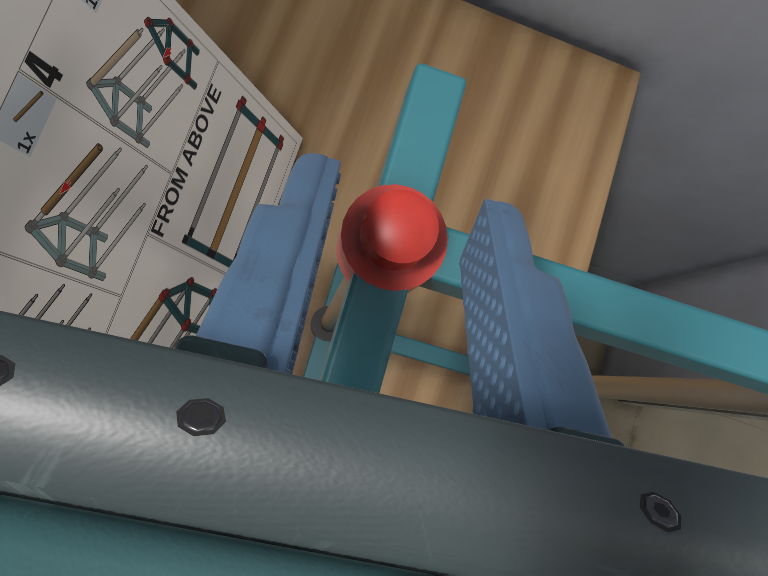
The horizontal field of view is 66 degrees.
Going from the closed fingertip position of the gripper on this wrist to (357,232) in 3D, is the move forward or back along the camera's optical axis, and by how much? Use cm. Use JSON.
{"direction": "forward", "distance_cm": 3.2}

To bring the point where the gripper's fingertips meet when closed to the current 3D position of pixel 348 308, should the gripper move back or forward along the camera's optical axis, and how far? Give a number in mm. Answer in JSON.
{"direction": "forward", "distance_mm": 29}

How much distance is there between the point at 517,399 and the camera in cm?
9.4

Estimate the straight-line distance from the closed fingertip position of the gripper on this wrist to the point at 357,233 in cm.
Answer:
3.4

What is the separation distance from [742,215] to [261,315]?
3.418 ft

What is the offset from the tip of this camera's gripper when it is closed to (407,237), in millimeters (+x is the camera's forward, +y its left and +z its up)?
(17, -2, -5)

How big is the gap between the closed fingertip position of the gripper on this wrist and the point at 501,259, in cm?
3.6

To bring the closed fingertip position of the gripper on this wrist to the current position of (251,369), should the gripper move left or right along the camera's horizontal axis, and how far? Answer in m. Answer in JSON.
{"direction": "left", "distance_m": 0.020}

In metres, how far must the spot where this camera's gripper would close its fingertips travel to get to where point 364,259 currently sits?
0.034

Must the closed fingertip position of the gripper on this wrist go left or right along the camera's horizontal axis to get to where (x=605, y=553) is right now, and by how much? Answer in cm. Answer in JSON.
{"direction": "right", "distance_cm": 1.7}

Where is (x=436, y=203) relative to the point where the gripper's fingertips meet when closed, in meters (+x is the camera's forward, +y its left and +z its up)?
(0.463, -0.050, 0.069)

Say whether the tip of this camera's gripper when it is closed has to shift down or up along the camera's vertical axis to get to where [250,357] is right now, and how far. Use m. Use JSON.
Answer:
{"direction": "down", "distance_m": 0.029}

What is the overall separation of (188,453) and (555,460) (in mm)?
40

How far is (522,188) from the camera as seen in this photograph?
2.068 ft

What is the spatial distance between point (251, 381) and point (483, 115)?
0.615 metres

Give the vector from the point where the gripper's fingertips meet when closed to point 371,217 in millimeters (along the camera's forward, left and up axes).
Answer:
(18, 9, 1)

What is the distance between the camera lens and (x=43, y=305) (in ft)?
1.254

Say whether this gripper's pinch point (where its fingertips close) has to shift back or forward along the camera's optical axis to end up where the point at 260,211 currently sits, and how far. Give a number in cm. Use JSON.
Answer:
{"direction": "back", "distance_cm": 3.6}

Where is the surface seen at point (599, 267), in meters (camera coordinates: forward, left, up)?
(1.408, -0.516, 0.049)

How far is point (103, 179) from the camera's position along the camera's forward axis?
401 millimetres
